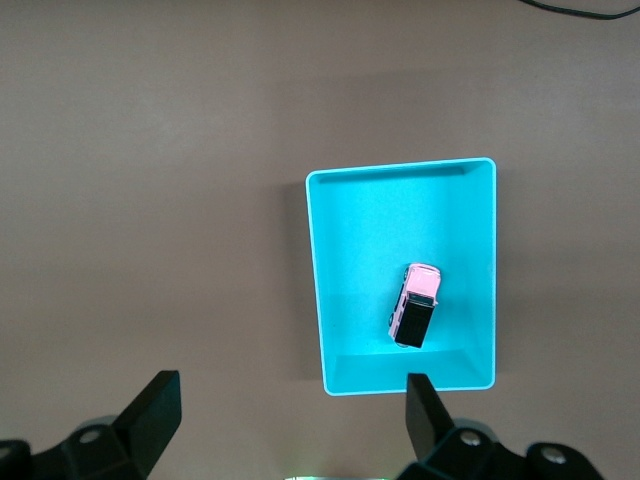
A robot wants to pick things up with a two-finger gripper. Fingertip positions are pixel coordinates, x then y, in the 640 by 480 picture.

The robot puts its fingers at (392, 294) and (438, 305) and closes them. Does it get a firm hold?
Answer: Yes

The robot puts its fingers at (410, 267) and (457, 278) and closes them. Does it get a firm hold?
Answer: No

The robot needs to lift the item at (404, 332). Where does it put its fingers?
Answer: [[387, 310], [439, 300]]

